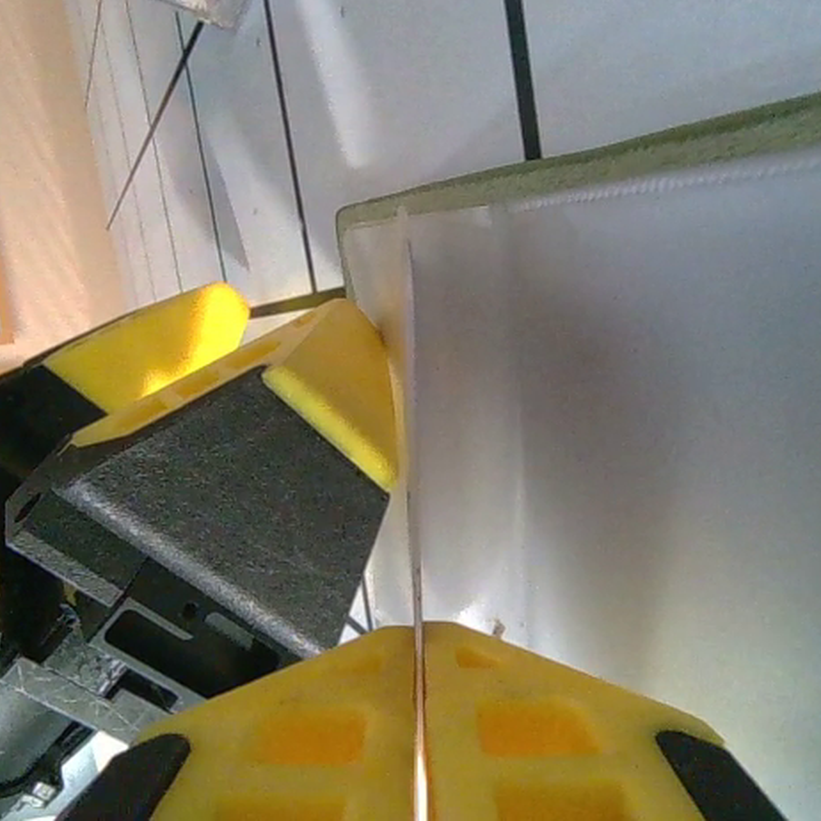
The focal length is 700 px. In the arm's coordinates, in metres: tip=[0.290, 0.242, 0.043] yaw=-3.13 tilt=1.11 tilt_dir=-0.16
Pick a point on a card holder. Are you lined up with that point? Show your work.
Card holder: at (688, 413)
Where the gripper would land if lowered vertically: (601, 596)
Offset right in the image ≈ 0.013 m
Offset up in the image ≈ 0.033 m
Image right, in the arm's axes = (cos(yaw), sin(yaw)) = (cos(-3.13), sin(-3.13)) = (-1.000, -0.012)
Image up, in the arm's axes = (-sin(yaw), cos(yaw)) = (0.012, -1.000)
Move = offset right × image right + offset up × image up = 0.013 × (-1.000, -0.012) + 0.033 × (0.012, -1.000) = (-0.013, -0.033) m
Goal = tip + move = (0.290, 0.242) + (-0.013, -0.033) = (0.277, 0.209) m
Distance to move = √((-0.013)² + (-0.033)²) = 0.035 m
Lined up (within 0.02 m)? 0.035 ≥ 0.02, so no
